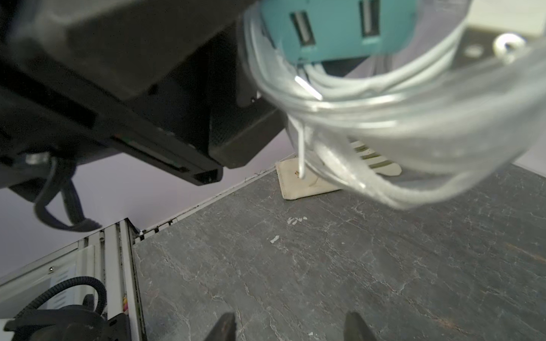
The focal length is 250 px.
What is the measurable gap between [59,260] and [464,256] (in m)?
0.719

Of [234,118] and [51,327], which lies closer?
[234,118]

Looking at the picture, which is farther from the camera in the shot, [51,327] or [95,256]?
[95,256]

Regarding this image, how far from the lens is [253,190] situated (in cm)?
56.0

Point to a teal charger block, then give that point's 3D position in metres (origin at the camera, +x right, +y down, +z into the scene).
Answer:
[340,11], at (0.016, -0.036, 0.062)

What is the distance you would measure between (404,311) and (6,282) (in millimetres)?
692

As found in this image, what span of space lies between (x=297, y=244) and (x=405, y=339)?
0.197 metres

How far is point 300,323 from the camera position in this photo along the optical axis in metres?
0.334

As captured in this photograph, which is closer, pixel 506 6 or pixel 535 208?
pixel 506 6

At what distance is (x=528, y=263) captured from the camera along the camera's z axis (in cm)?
33.7

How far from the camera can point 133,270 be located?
0.460 m

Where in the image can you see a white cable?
[355, 85]

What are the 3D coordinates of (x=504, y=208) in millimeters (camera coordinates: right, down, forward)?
(401, 62, 413)

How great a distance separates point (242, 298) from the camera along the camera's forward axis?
0.378m

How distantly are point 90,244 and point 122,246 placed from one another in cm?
7.8

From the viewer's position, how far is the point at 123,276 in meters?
0.451

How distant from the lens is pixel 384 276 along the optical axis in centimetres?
36.2

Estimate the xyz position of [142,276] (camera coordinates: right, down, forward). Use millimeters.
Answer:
(-223, 171, 443)

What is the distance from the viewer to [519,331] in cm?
28.0
